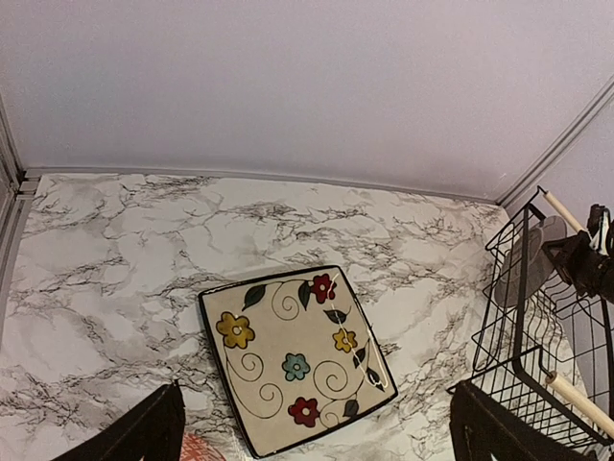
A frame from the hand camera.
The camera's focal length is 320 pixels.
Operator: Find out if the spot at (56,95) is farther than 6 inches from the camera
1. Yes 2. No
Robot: 1
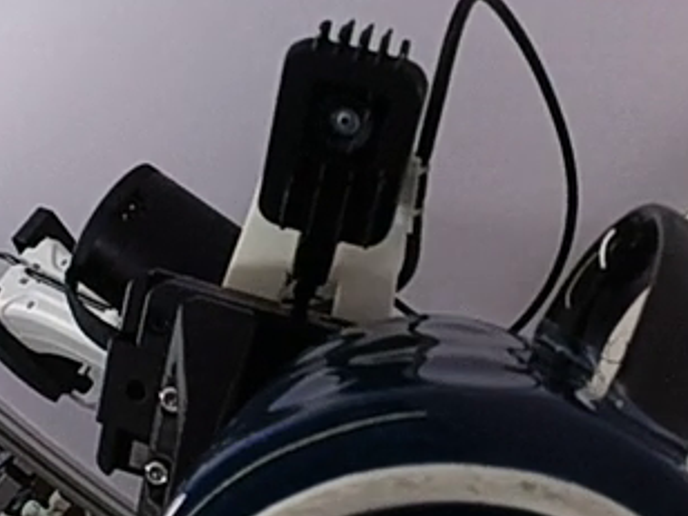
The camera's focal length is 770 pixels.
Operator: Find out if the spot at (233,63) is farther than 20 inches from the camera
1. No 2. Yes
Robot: 2
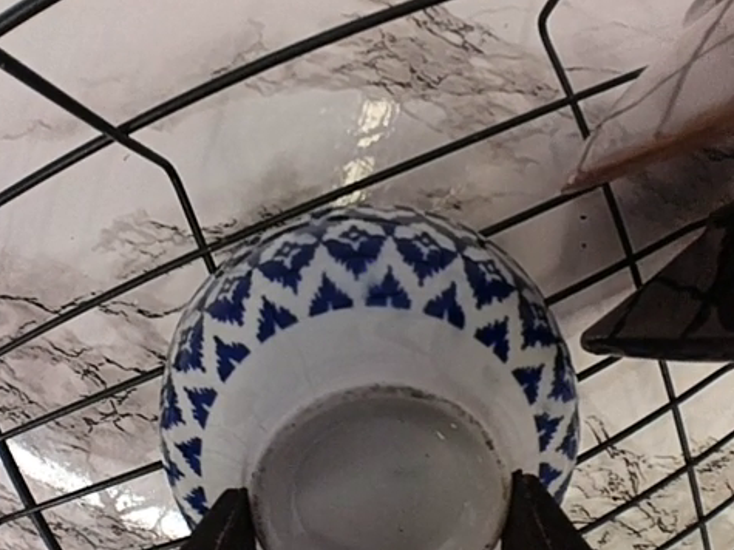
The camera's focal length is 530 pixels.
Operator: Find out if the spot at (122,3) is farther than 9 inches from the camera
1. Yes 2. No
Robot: 2
